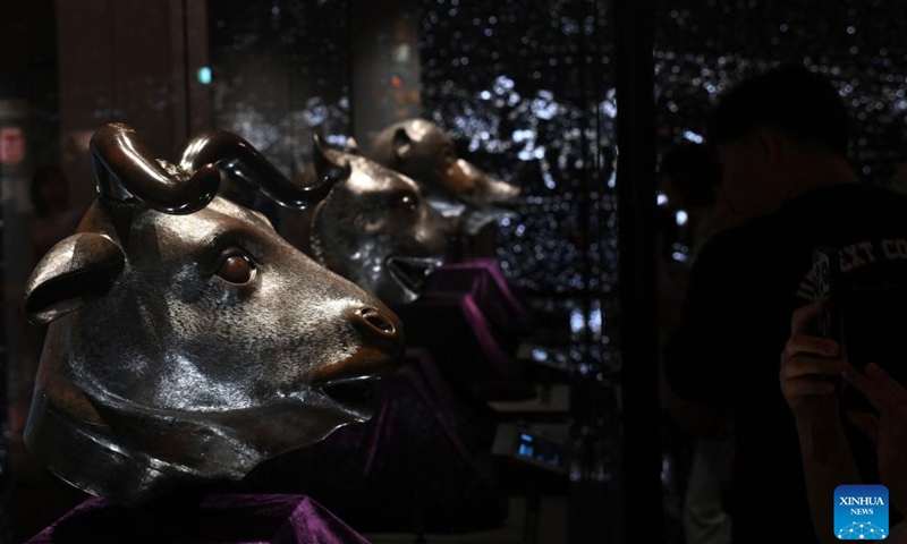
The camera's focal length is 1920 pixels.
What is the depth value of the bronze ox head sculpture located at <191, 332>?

about 203 cm

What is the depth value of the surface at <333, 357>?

about 207 cm

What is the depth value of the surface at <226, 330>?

about 204 cm

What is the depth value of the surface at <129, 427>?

about 204 cm

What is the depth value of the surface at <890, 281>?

about 222 cm

